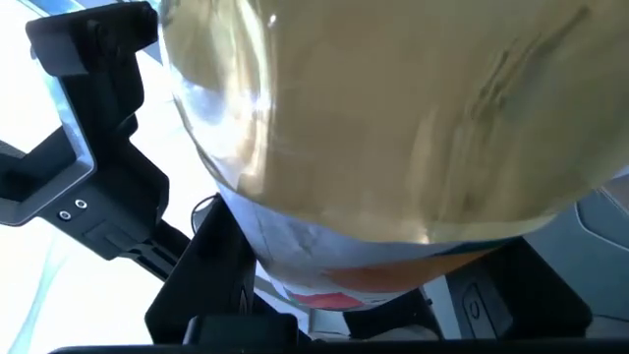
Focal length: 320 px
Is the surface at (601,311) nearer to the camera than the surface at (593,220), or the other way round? surface at (601,311)
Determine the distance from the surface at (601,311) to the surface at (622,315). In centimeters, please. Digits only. 4
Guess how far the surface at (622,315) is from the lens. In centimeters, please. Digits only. 87
